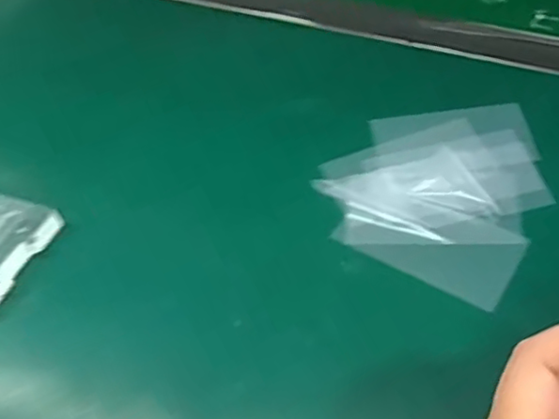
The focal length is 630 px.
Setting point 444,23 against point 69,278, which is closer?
point 69,278

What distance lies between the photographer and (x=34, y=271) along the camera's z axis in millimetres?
402

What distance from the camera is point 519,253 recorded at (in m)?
0.348

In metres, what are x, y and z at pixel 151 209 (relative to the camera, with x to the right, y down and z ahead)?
(-0.073, -0.001, 0.417)

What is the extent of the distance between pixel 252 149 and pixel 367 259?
0.112m

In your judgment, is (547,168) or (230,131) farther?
(230,131)

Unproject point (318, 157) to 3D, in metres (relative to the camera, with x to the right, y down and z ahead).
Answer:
(0.026, -0.034, 0.414)

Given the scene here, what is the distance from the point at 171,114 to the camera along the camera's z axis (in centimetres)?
46.8

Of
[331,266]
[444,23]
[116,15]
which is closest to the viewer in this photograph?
[331,266]

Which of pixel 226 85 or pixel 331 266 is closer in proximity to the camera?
pixel 331 266

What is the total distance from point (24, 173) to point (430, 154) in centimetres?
25.3

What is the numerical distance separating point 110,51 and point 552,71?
336mm

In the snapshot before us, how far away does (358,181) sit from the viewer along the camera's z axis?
39.8 centimetres

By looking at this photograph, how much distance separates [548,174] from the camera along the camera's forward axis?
14.93 inches

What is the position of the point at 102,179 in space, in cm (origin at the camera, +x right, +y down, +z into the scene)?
(-10.5, -1.9, 43.7)

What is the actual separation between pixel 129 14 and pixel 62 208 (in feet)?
0.657

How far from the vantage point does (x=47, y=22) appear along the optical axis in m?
0.551

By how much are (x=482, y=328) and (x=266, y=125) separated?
7.74 inches

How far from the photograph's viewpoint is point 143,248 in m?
0.402

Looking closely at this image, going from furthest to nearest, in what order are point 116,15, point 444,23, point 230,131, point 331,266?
point 116,15 > point 444,23 > point 230,131 > point 331,266

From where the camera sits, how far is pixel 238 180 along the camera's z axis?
0.413 meters

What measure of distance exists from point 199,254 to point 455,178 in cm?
15.9

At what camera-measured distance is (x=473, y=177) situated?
38.0 cm
